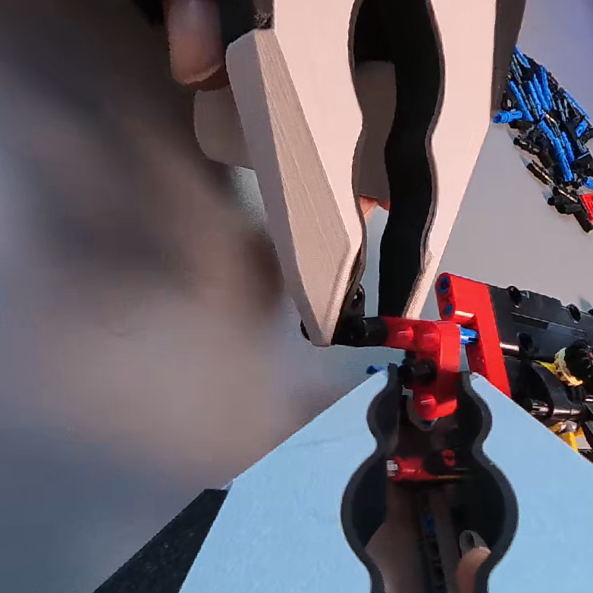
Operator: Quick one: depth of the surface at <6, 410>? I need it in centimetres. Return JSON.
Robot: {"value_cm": 15.1}
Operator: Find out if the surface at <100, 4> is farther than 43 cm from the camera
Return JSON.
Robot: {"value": false}
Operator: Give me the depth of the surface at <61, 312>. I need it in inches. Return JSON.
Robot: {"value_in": 6.7}
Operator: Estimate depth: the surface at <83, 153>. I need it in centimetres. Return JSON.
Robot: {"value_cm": 19.7}
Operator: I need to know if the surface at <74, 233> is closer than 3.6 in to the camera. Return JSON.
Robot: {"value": false}
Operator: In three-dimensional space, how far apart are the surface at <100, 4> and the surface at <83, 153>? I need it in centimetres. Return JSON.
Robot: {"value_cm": 5.7}
